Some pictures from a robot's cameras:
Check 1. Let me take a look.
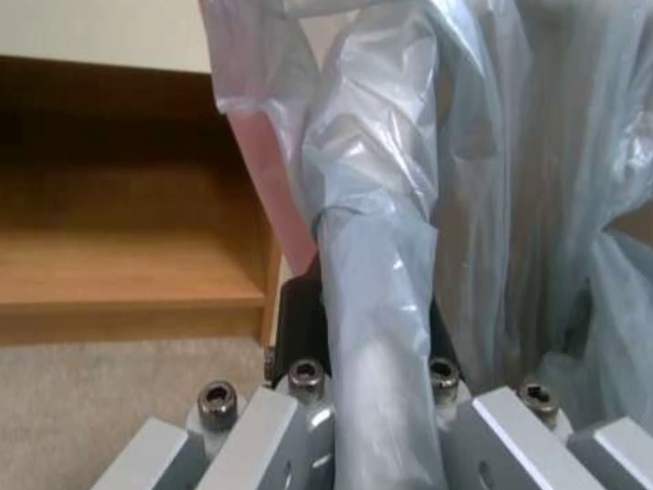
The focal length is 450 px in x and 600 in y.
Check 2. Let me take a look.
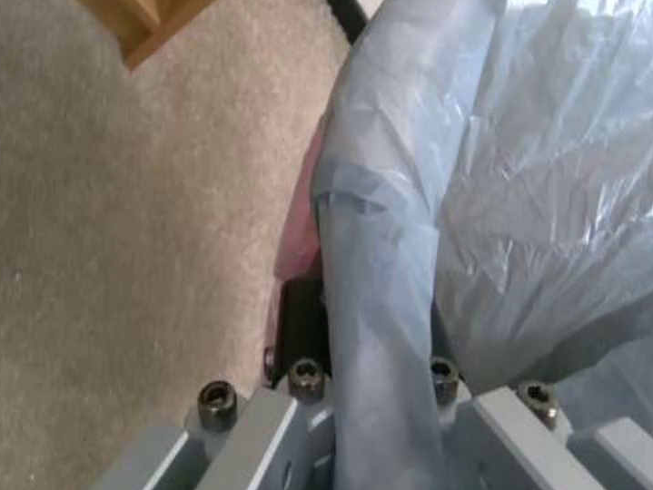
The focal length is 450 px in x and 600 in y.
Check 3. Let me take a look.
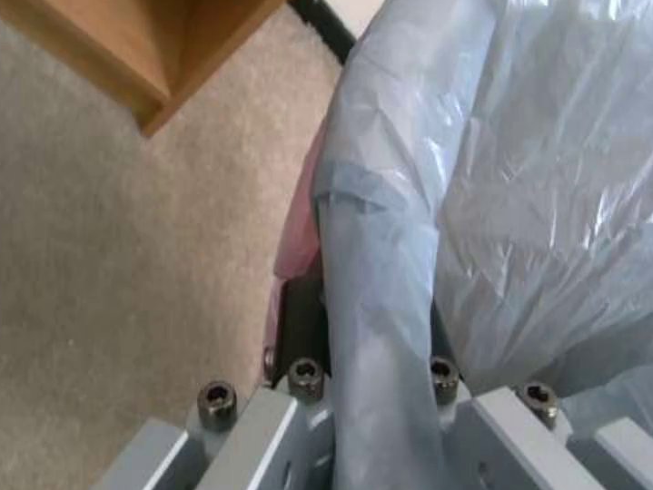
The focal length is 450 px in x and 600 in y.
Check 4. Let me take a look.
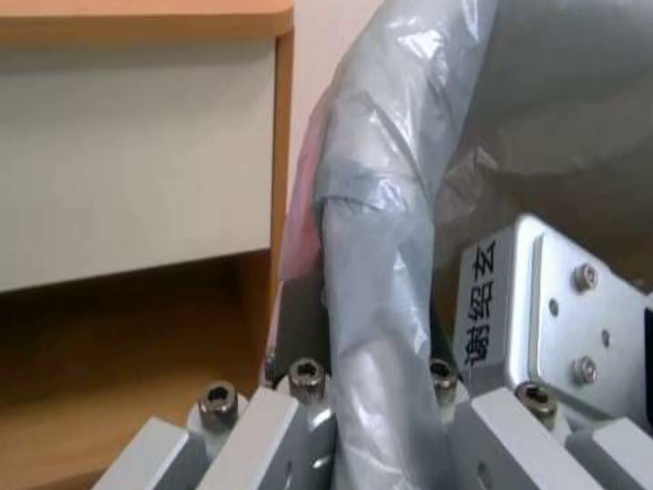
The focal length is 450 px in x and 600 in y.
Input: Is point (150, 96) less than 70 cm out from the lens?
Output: Yes.
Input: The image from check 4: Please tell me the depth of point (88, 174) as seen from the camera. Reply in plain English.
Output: The picture puts point (88, 174) at a depth of 30.8 cm.
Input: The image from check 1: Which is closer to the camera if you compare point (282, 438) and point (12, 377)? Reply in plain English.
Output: Between point (282, 438) and point (12, 377), the lens is nearest to point (282, 438).
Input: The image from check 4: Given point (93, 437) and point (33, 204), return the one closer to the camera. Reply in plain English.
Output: Comparing how far point (93, 437) and point (33, 204) are from the camera, the nearer is point (33, 204).
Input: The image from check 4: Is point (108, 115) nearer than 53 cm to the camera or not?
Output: Yes.
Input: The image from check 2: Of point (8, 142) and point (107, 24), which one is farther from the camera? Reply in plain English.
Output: From the camera's viewpoint, the farther of point (107, 24) and point (8, 142) is point (107, 24).
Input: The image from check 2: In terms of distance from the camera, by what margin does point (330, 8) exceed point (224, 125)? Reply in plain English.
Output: The front-to-back separation from point (224, 125) back to point (330, 8) is 23.7 cm.
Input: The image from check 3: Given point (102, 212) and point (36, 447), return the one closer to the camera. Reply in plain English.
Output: Looking at point (102, 212) and point (36, 447), what sits nearer the lens is point (36, 447).
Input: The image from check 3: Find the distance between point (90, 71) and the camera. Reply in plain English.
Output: The camera sees point (90, 71) at a depth of 45.5 cm.
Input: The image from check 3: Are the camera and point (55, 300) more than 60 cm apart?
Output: No.
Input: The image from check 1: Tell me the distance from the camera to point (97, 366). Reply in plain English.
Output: The estimated depth of point (97, 366) from the camera is 49.2 cm.
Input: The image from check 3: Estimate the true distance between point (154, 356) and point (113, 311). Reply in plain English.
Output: Point (154, 356) and point (113, 311) are 5.6 cm apart.
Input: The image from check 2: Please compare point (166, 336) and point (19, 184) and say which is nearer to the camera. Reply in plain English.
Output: Out of point (166, 336) and point (19, 184), closest to the camera is point (19, 184).
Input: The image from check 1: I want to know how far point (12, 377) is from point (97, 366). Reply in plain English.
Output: From point (12, 377) to point (97, 366) it is 8.7 cm.
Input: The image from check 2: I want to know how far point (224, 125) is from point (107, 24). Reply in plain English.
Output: A string stretched from point (224, 125) to point (107, 24) would measure 16.2 cm.
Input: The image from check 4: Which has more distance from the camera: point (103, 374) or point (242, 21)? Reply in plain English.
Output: Of point (242, 21) and point (103, 374), the more remote from the camera is point (103, 374).
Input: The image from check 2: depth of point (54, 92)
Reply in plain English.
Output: From the lens, point (54, 92) is about 39.0 cm away.
